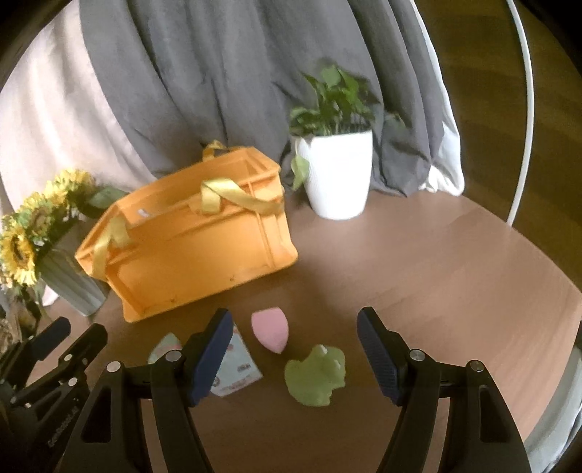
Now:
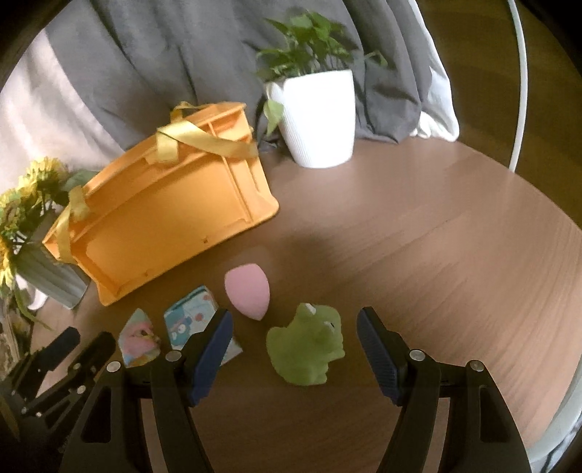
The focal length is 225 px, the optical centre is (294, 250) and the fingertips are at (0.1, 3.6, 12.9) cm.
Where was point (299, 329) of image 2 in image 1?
[312, 361]
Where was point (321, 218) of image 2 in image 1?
[334, 268]
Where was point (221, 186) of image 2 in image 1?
[251, 234]
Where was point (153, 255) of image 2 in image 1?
[182, 285]
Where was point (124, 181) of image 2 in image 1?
[166, 221]
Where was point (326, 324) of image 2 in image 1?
[334, 361]
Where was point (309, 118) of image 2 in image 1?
[330, 175]
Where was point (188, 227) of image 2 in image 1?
[217, 265]
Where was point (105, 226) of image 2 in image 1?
[141, 255]
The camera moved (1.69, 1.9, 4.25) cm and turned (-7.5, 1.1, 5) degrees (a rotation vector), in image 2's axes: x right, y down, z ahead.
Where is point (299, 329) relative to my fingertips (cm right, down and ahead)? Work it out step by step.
Same point in image 1: (312, 361)
Lens distortion: too large to triangulate
Depth by eye: about 13.7 cm
Right of the camera: about 0.3 cm
Down from the camera: about 5.0 cm
Offset = (right, down, depth) - fingertips = (0.3, 5.0, 13.7) - (0.1, 3.6, 12.9) = (0.2, 1.4, 0.8) cm
Would closing now pinch that exact spot? maybe
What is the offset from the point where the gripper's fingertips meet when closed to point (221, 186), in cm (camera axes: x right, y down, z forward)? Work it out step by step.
Same point in image 1: (251, 234)
Lens distortion: too large to triangulate
Depth by eye: about 22.3 cm
Right of the camera: about -7.8 cm
Down from the camera: about -6.8 cm
Offset = (right, down, depth) - fingertips = (-7.8, -6.8, 22.3) - (0.1, 3.6, 12.9) = (-7.9, -10.4, 9.4) cm
Would closing now pinch that exact spot? no
